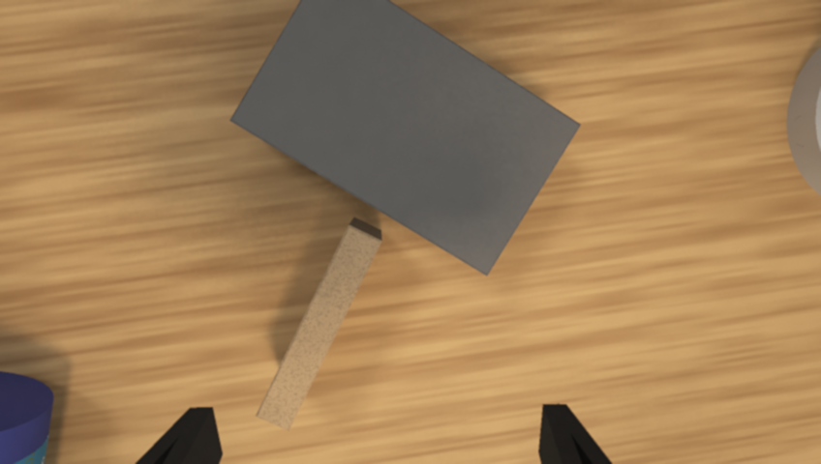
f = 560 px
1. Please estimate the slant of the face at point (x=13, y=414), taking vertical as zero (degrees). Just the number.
0
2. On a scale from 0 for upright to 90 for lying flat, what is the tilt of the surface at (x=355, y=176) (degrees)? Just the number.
90
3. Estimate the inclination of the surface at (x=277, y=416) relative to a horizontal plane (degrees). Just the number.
0
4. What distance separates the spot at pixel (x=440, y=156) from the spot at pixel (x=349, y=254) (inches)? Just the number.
2
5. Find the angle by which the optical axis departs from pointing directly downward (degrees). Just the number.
6
